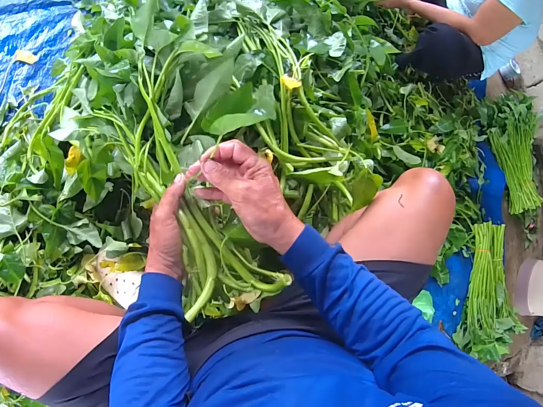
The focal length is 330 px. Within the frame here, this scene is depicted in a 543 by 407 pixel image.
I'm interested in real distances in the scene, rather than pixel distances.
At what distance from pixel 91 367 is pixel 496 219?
53.23 inches

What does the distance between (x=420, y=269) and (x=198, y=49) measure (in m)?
0.480

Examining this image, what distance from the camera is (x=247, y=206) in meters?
0.391

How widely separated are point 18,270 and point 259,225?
1.638 feet

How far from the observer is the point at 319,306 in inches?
15.91

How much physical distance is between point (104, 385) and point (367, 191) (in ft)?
1.603

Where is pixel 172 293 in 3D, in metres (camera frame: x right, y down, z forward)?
(-0.137, 0.126, 0.426)

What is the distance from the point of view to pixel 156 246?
17.08 inches

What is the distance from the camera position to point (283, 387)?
29.6cm

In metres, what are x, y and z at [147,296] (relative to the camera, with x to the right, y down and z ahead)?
(-0.165, 0.126, 0.401)

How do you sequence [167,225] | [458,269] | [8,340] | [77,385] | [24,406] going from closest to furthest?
[8,340], [77,385], [167,225], [24,406], [458,269]

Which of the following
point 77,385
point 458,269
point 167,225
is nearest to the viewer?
point 77,385

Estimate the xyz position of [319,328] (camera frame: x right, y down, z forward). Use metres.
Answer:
(0.069, 0.168, 0.417)

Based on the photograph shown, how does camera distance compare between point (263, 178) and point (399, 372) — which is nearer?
point (399, 372)

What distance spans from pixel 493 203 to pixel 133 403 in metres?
1.303

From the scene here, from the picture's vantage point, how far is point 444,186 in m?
0.474

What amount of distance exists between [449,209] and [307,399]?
378mm

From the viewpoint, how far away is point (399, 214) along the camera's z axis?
481 mm

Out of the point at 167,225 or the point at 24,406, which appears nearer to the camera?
the point at 167,225

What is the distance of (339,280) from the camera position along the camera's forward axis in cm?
38.9

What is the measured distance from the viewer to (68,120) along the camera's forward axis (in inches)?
21.25

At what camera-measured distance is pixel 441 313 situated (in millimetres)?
930
